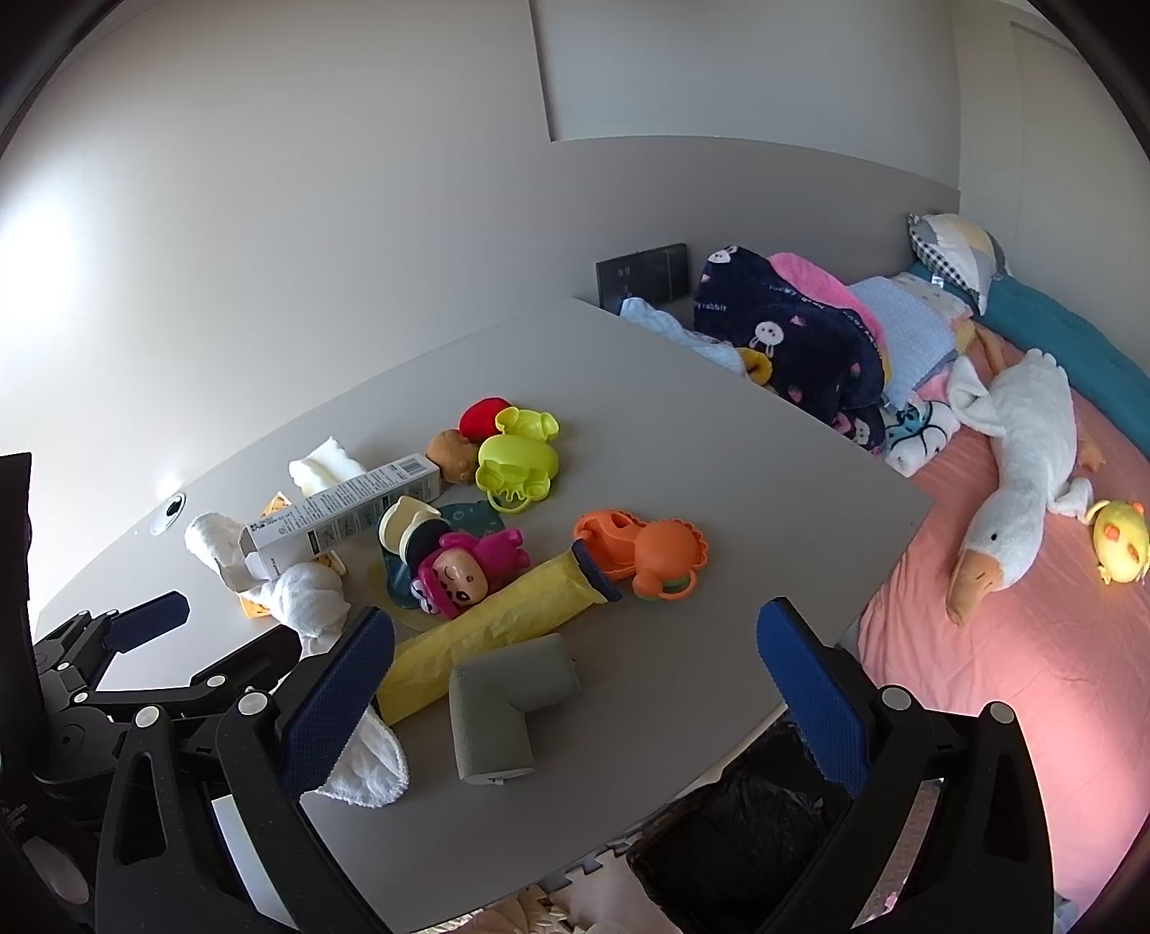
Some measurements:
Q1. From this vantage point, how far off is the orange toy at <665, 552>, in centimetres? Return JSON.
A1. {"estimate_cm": 23}

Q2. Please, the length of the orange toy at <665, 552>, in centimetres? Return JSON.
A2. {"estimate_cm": 7}

